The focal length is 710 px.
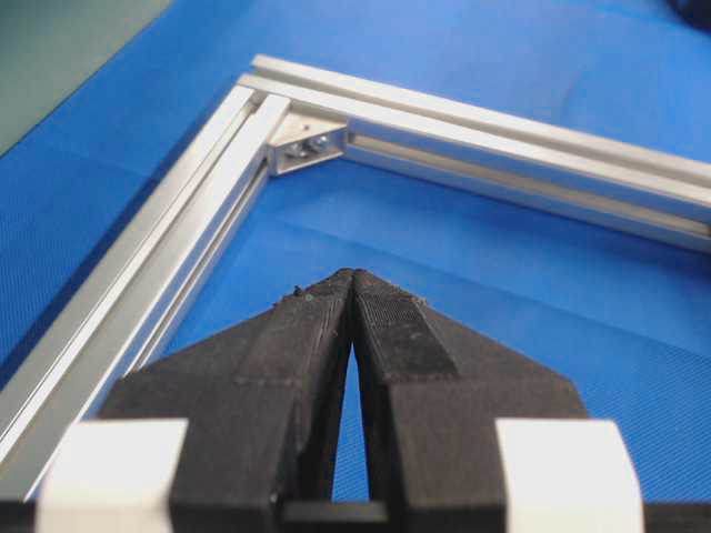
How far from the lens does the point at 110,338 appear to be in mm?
256

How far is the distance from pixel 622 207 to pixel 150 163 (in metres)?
0.226

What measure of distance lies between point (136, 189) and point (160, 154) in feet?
0.087

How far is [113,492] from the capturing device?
61 mm

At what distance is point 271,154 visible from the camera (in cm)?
33.2

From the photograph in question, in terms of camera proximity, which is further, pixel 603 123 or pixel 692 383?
pixel 603 123

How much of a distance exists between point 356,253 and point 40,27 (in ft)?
0.832

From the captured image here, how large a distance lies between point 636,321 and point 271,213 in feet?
0.544

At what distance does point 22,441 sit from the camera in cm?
22.9

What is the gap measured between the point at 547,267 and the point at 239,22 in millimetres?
249

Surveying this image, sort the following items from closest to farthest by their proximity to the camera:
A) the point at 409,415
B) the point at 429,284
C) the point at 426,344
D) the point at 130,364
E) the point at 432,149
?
the point at 409,415 < the point at 426,344 < the point at 130,364 < the point at 429,284 < the point at 432,149

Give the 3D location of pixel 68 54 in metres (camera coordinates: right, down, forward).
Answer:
(-0.157, -0.119, 0.403)

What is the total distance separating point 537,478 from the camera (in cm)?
6.1

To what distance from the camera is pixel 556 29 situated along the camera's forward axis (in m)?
0.454

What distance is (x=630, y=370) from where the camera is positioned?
0.917 ft

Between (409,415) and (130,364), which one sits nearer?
(409,415)

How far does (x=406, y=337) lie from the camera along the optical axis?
0.094 meters

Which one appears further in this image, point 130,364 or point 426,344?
point 130,364

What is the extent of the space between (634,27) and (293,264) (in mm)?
309

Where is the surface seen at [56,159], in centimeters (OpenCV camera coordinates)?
(-14.0, -5.0, 34.5)

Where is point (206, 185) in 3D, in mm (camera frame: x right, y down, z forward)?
(-60, -34, 312)

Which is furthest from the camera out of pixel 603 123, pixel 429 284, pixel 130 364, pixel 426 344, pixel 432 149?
pixel 603 123

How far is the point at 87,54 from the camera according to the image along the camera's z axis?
40.5cm
